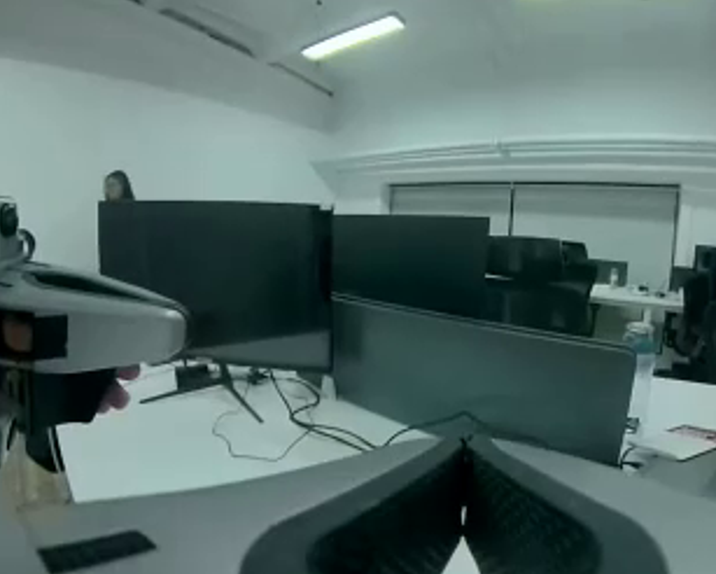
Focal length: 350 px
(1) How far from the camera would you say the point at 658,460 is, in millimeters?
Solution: Close to 410 mm.
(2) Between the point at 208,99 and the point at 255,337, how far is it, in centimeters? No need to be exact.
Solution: Estimated: 404 cm.
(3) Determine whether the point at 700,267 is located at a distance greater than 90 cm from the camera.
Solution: yes
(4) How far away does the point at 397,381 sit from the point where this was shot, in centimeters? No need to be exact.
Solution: About 75 cm from the camera.
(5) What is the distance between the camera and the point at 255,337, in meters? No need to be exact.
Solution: Depth: 0.82 m.
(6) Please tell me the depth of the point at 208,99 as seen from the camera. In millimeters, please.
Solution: Somewhere near 3826 mm.
